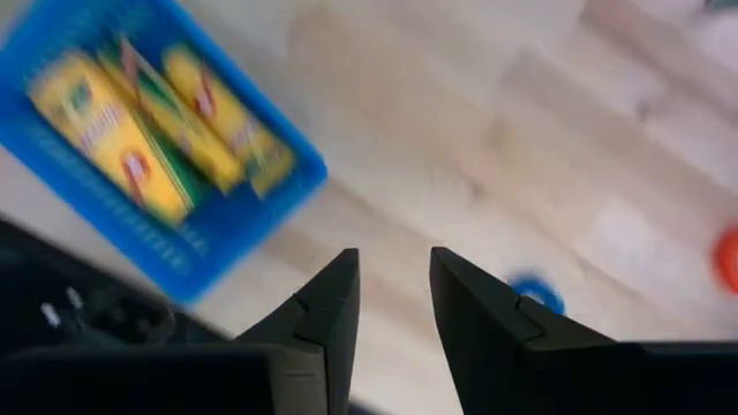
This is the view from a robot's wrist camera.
### Would you say the point at <706, 125> sits under 50 cm away from the camera?
A. No
B. Yes
B. Yes

### Would you say the point at <383, 383> sits under 40 cm away from the camera?
A. No
B. Yes
B. Yes

### Would you say the point at <432, 65> sits under 17 cm away from the camera?
A. Yes
B. No
B. No

### Would you say the point at <83, 98> sits under 40 cm away from the camera?
A. Yes
B. No
A. Yes

### Would you say the point at <732, 241> sits under 10 cm away from the camera?
A. No
B. Yes
A. No

